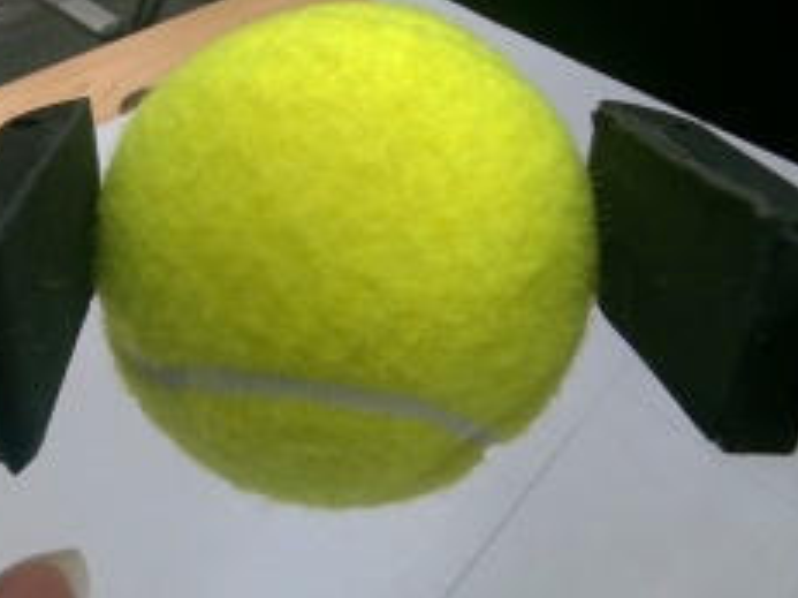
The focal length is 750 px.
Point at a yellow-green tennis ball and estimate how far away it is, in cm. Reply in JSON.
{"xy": [347, 254], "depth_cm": 6.8}
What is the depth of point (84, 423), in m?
0.296
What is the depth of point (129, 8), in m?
1.962
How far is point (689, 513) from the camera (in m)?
0.294
